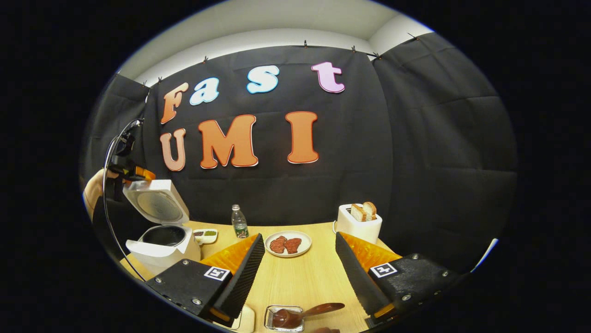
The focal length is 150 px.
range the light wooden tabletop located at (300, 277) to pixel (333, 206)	20.5 in
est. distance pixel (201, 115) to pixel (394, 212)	53.3 in
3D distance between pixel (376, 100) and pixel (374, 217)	31.1 in
